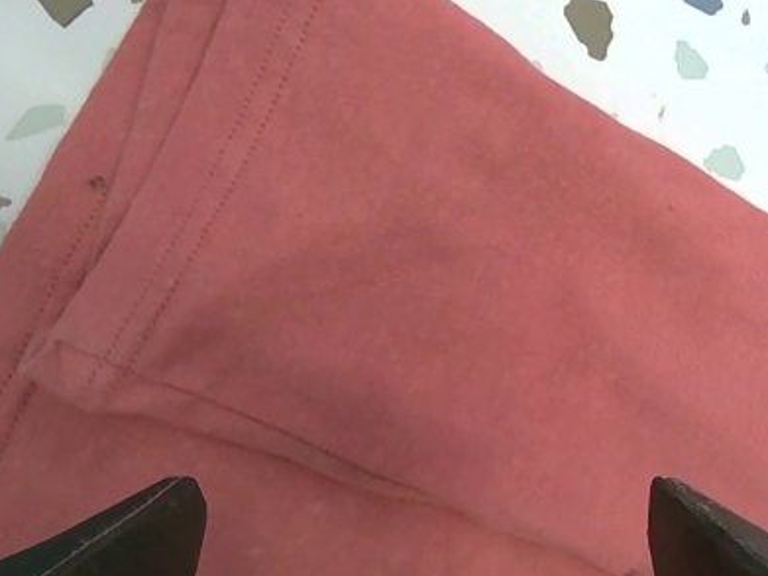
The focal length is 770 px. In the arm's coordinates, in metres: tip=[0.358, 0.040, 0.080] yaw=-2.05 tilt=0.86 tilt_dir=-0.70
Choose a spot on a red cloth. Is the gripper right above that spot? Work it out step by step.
Red cloth: at (330, 268)
Spot straight below the gripper: (372, 452)
Offset right in the image ≈ -0.012 m
Offset up in the image ≈ 0.050 m
Image right, in the arm's axes = (cos(yaw), sin(yaw)) = (cos(-2.05), sin(-2.05)) = (-0.461, -0.887)
Image up, in the arm's axes = (-sin(yaw), cos(yaw)) = (0.887, -0.461)
Move = offset right · image right + offset up · image up = -0.012 · (-0.461, -0.887) + 0.050 · (0.887, -0.461) = (0.050, -0.012) m
Goal = tip + move = (0.358, 0.040) + (0.050, -0.012) = (0.408, 0.028) m
Length of the move = √(0.050² + (-0.012)²) = 0.051 m
Lined up (within 0.02 m)? 0.051 ≥ 0.02, so no
